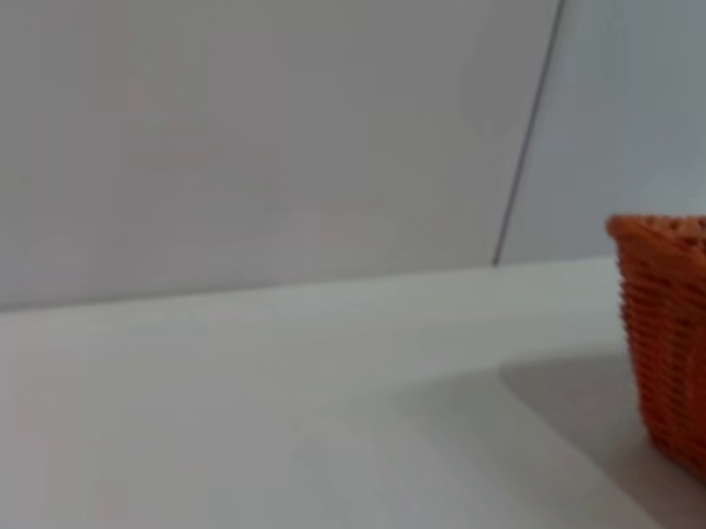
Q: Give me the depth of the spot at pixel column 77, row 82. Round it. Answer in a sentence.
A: It's 0.43 m away.
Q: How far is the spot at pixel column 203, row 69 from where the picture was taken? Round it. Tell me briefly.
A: Roughly 0.46 m from the viewpoint.
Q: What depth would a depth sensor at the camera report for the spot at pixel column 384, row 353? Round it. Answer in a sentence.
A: I'd say 0.51 m.
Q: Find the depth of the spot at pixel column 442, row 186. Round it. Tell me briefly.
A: 0.59 m or so.
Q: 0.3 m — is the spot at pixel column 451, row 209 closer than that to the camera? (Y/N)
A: N
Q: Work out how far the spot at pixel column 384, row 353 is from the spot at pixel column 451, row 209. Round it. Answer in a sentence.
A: It comes to 0.15 m.
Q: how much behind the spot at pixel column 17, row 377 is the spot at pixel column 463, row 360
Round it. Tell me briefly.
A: 0.09 m, approximately.
